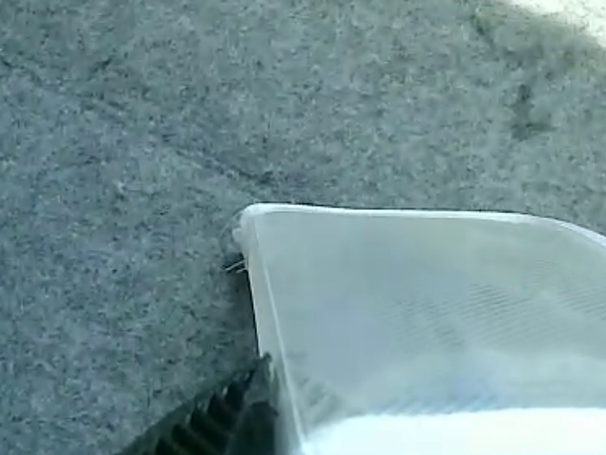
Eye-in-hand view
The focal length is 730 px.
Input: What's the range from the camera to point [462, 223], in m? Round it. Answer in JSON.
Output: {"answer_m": 0.29}
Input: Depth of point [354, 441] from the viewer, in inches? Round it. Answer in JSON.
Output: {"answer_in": 4}
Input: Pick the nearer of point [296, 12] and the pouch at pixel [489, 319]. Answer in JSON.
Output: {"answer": "pouch at pixel [489, 319]"}
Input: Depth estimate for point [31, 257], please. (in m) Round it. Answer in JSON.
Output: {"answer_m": 0.29}
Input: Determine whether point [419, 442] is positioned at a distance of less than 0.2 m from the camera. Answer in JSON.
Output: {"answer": true}
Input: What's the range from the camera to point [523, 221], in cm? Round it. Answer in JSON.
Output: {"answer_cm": 29}
